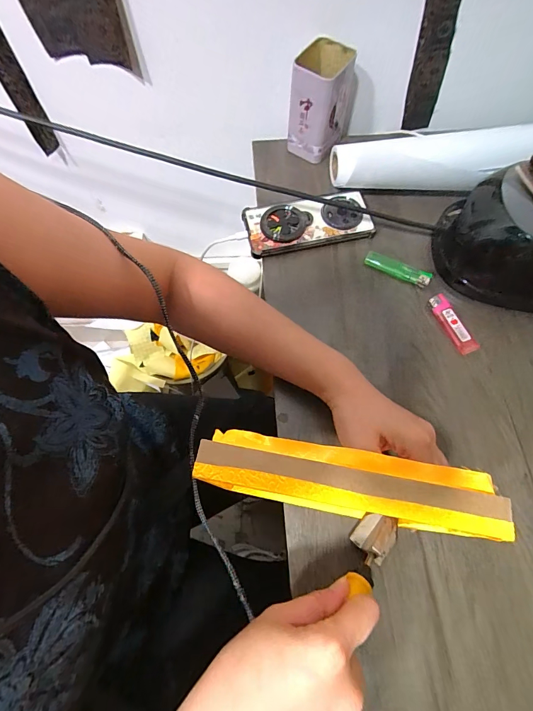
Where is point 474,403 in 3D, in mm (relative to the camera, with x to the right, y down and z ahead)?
(228, 53, 390)

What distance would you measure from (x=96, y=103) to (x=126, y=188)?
0.17 metres

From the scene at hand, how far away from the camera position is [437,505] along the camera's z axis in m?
0.19

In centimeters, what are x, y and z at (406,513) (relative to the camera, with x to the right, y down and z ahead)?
(7.4, 8.4, 18.9)

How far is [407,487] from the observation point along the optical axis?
0.632 ft

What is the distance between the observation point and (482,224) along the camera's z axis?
407 mm

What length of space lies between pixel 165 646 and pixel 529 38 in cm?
96.6

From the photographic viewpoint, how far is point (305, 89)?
0.43m

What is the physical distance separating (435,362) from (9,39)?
0.65m

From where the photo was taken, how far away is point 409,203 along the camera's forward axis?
0.50m

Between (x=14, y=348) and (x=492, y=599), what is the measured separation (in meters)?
0.43

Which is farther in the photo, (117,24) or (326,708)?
(117,24)

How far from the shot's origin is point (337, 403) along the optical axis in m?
0.33

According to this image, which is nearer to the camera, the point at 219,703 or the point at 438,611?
the point at 219,703

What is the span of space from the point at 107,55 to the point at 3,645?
606mm

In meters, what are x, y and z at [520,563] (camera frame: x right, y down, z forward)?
(0.236, 0.193, 0.330)

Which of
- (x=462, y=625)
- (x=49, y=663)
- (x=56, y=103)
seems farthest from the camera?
(x=56, y=103)

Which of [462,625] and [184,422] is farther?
[184,422]

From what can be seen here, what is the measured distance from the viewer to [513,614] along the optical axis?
0.32 metres

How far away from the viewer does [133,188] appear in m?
0.66

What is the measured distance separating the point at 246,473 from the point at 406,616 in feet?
0.78

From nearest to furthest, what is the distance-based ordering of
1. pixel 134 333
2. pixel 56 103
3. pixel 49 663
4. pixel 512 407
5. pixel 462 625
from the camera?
pixel 49 663 < pixel 462 625 < pixel 512 407 < pixel 56 103 < pixel 134 333

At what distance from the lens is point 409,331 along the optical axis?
41.4cm
